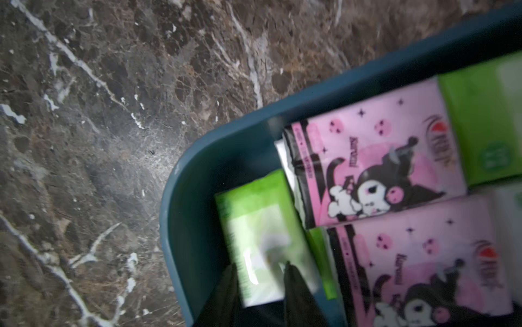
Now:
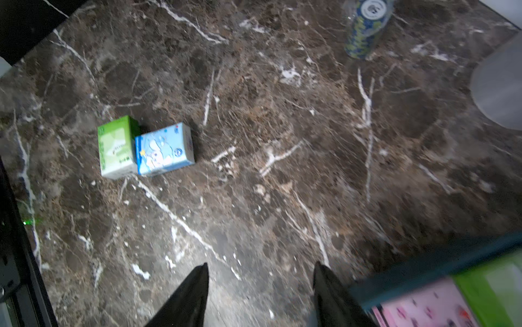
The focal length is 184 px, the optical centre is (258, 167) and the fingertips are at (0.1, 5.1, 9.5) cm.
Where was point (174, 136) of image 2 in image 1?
out of view
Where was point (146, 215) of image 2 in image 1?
[14, 36]
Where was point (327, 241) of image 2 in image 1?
[265, 81]
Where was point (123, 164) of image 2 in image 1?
out of view
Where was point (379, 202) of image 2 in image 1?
[353, 23]
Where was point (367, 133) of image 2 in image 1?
out of view
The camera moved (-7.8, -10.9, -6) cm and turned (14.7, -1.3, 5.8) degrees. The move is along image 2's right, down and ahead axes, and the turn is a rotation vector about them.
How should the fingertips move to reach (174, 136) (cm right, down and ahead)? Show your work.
Same point in image 1: out of view, so can't triangulate
Depth: about 24.6 cm
Right of the camera: about -11.3 cm
Down from the camera: about -3.8 cm
From the fingertips = (right, down, depth) - fingertips = (-11.3, -3.8, 24.6) - (0.1, 5.1, 9.5) = (-11.4, -8.9, 15.1) cm
Between the fingers? no
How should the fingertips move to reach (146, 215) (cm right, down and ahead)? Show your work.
Same point in image 1: (14, 36)
Lens distortion: small
Corrected for the turn = (14, 36) rotated by (-14.7, 1.3, -5.8) degrees = (44, 120)
Parallax in x = 44 - 146 = -102 px
Pixels from centre = 44 - 258 = -214 px
Depth = (focal length * move right - pixels from centre * move ahead) / parallax = (184 * (-7.8) - (-214) * (-6)) / (-102) = (-1435.2 - 1284) / (-102) = -2719.2 / (-102) = 26.7 cm
Right of the camera: about -16.3 cm
Down from the camera: about 6.5 cm
From the fingertips = (right, down, depth) - fingertips = (-16.3, 6.5, 26.7) - (0.1, 5.1, 9.5) = (-16.4, 1.4, 17.2) cm
Between the fingers? no
